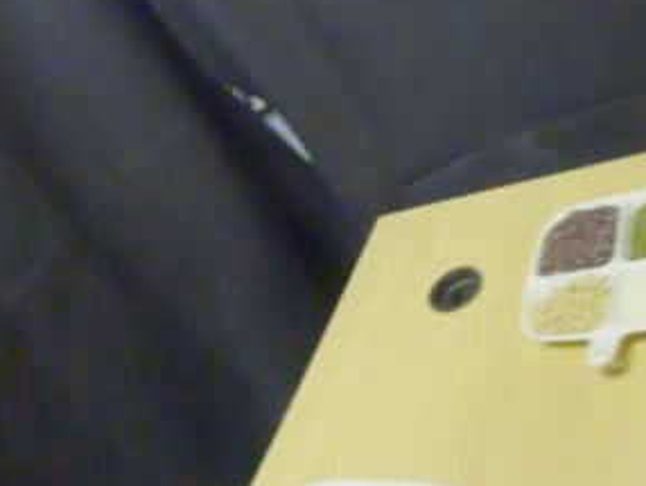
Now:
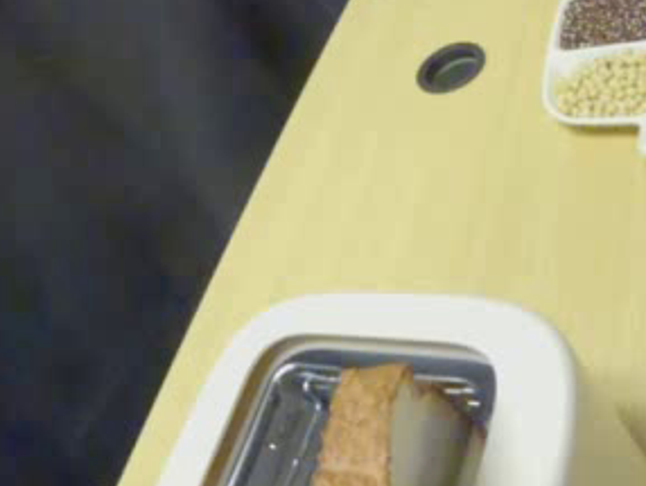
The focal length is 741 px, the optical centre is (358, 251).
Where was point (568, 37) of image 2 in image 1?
[544, 264]
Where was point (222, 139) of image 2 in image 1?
[272, 338]
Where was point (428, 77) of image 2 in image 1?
[436, 298]
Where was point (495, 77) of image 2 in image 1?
[488, 299]
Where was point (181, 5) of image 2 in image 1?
[235, 224]
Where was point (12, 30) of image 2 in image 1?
[94, 246]
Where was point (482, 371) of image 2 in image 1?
out of view
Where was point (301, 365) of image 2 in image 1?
out of view
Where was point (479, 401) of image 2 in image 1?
out of view
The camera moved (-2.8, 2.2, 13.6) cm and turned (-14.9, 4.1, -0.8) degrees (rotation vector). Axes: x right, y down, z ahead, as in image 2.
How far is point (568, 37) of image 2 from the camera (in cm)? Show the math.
Same point in image 1: (544, 264)
Lens distortion: too large to triangulate
Depth by eye ≈ 48.7 cm
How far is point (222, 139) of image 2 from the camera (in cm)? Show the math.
Same point in image 1: (272, 338)
Lens distortion: too large to triangulate
Depth by eye ≈ 80.4 cm
